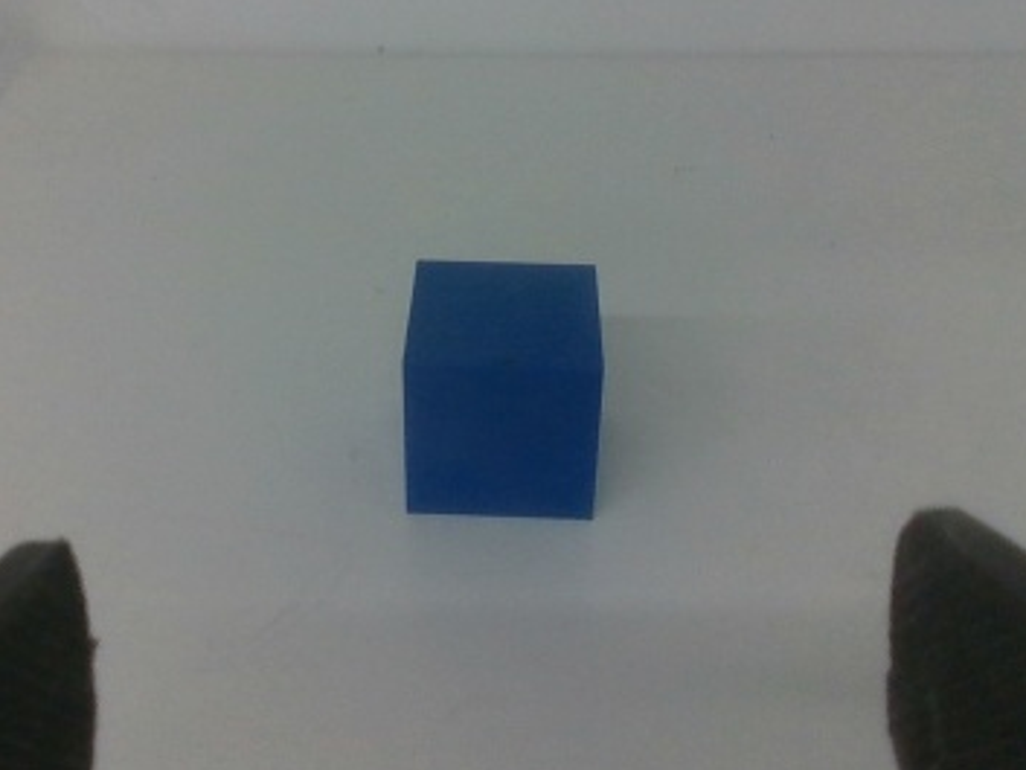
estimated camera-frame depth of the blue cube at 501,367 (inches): 12.8
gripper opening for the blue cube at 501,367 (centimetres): 4.9
